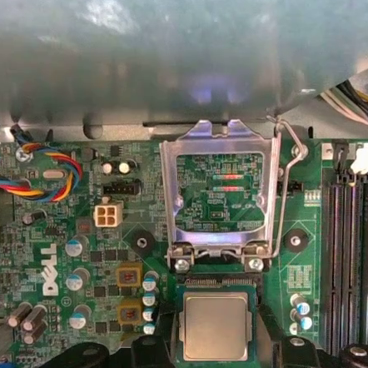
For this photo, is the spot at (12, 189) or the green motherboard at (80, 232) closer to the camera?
The spot at (12, 189).

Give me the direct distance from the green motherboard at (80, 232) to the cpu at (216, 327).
78mm.

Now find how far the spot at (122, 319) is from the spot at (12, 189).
91mm.

